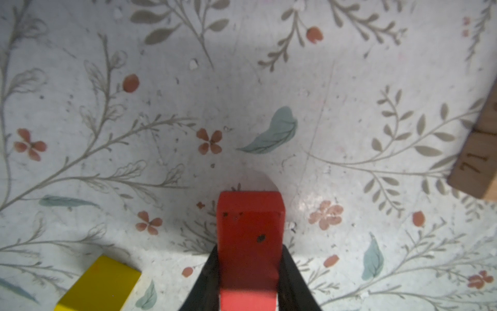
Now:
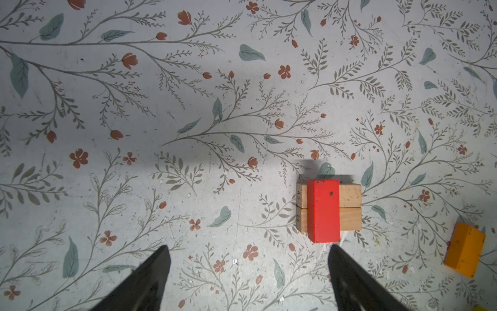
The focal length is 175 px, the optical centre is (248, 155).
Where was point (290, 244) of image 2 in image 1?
[416, 213]
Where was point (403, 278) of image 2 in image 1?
out of view
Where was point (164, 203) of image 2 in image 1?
[133, 79]
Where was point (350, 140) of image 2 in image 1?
out of view
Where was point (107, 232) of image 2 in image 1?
[23, 133]
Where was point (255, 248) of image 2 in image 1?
[338, 209]
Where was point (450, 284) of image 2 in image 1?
out of view
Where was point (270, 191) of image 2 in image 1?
[415, 82]
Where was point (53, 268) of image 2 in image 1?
out of view
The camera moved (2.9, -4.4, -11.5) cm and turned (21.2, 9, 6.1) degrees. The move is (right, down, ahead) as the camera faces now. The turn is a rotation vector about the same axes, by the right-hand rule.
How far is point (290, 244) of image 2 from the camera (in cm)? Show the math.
Same point in image 1: (416, 213)
Lens distortion: small, but non-square pixels can throw off triangulation
Depth ~ 20.3 cm
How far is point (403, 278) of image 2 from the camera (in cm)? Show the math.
Same point in image 1: out of view, so can't triangulate
Depth ~ 22.4 cm
